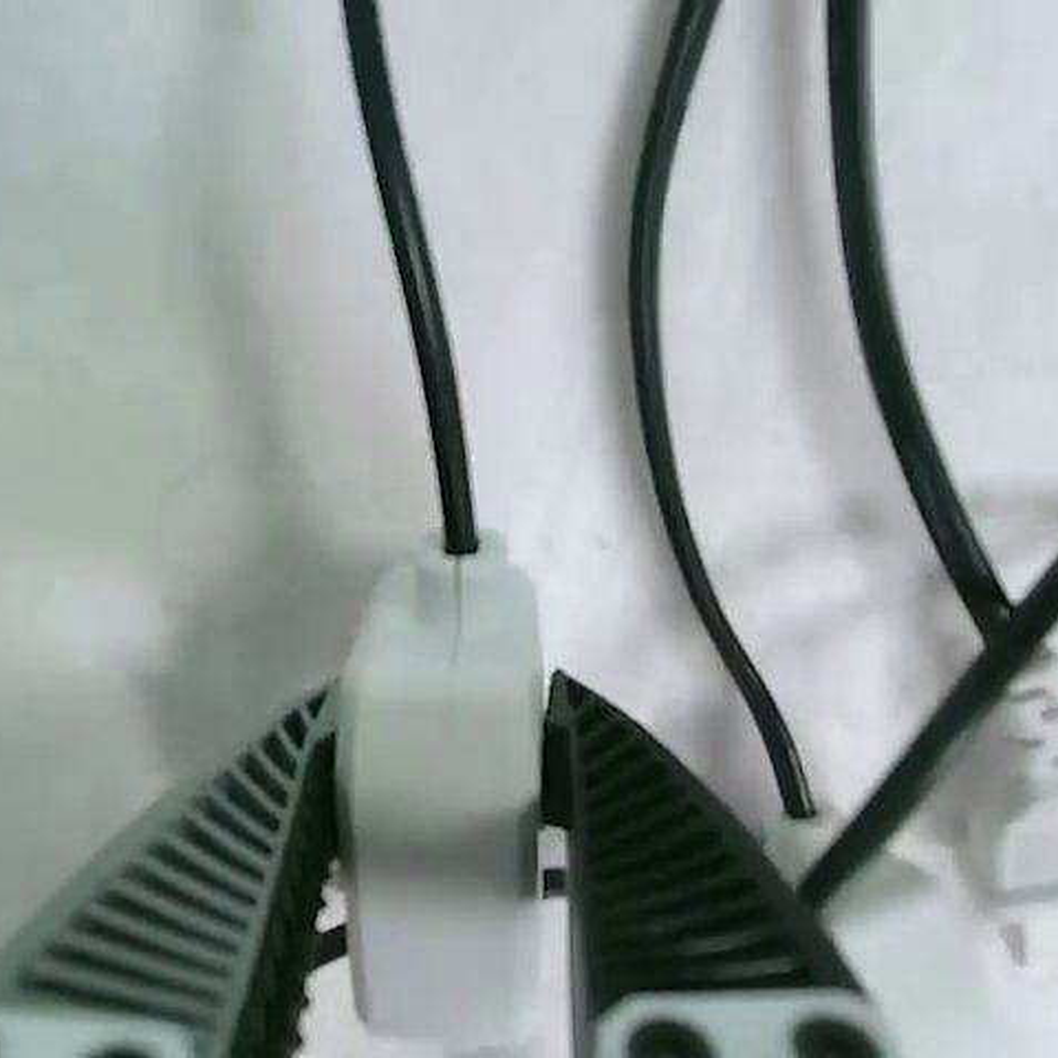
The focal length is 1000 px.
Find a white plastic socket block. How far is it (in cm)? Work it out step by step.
Pixel: (450, 904)
Opposite edges: (338, 790), (538, 790)
Size in pixels = 538 - 338 = 200 px
Actual size ≈ 2.2 cm
Distance = focal length · actual size / size in pixels = 1000 · 2.2 / 200 = 11.0 cm
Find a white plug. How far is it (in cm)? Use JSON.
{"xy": [1048, 843], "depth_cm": 14.2}
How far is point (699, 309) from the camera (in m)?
0.125
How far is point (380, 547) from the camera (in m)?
0.134
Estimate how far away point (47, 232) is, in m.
0.120
